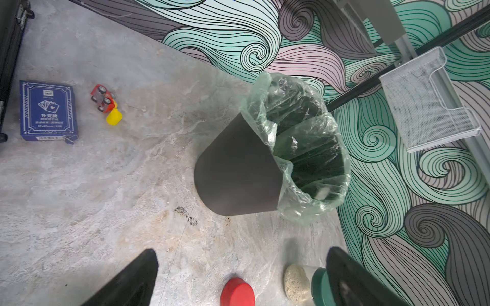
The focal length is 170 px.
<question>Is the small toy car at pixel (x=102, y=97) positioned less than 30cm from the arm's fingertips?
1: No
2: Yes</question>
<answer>1: No</answer>
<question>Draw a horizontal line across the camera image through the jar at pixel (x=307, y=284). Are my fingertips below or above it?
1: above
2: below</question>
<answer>1: above</answer>
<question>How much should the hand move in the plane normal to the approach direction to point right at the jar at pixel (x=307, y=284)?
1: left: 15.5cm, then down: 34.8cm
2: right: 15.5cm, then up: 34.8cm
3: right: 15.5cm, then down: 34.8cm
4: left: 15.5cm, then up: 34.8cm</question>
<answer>3: right: 15.5cm, then down: 34.8cm</answer>
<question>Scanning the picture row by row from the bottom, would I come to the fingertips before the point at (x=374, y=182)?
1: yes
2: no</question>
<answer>1: yes</answer>
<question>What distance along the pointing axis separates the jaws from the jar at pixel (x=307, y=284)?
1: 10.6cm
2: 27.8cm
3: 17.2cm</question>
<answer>3: 17.2cm</answer>
